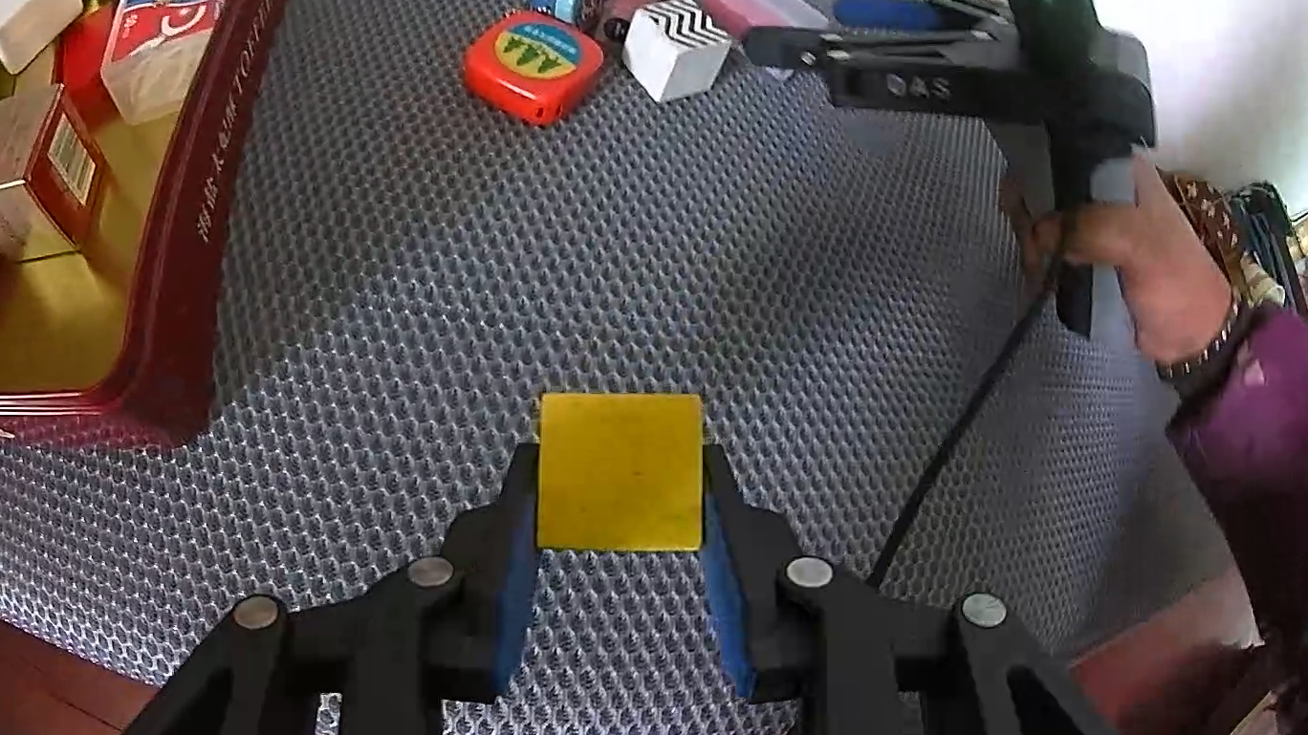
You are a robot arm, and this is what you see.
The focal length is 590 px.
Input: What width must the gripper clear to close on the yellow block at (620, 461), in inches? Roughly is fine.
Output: 1
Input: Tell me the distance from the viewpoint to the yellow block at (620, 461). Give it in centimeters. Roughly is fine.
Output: 10
